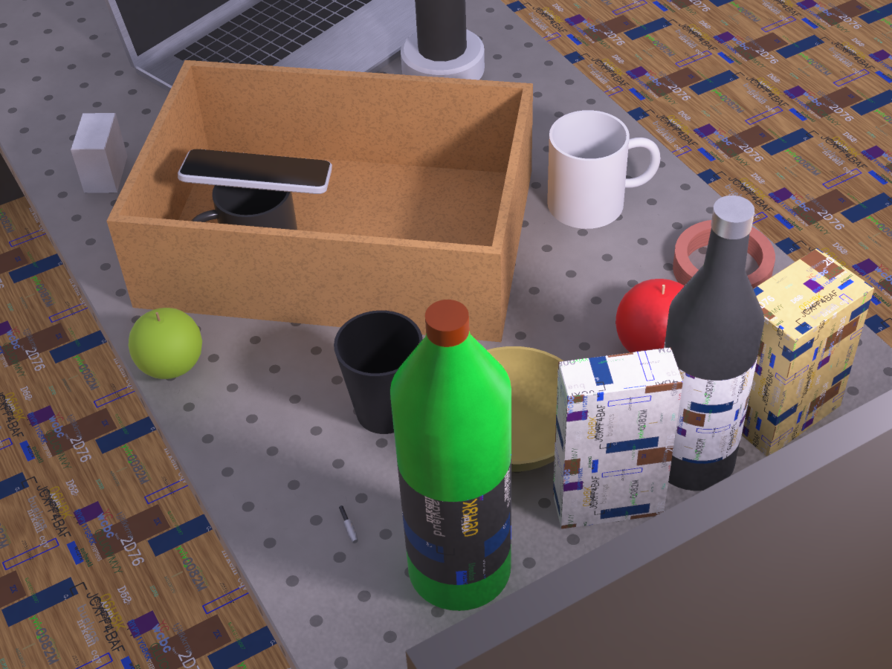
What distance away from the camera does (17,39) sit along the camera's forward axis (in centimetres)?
169.0

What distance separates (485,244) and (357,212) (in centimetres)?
14.8

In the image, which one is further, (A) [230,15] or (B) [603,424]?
(A) [230,15]

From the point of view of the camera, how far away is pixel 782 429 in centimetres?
118.1

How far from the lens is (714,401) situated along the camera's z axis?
3.568ft

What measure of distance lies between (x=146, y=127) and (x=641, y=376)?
778mm

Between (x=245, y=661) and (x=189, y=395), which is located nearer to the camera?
(x=189, y=395)

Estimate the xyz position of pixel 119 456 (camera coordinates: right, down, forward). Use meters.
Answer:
(-0.508, 0.189, 2.064)

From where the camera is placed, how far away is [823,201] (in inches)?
94.63

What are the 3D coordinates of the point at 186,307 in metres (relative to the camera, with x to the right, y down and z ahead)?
(-0.263, -0.027, 1.345)

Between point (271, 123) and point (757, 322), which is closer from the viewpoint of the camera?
point (757, 322)

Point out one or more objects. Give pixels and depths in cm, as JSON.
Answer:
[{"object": "phone", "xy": [256, 171], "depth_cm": 134.1}, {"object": "cup", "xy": [375, 353], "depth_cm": 123.8}]

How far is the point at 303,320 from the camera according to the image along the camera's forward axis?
1330mm

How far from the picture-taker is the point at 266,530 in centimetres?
116.6

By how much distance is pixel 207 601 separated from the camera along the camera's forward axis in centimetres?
188.0

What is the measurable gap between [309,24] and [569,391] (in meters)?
0.820

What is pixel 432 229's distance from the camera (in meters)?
1.418

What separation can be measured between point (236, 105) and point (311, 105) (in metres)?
0.086
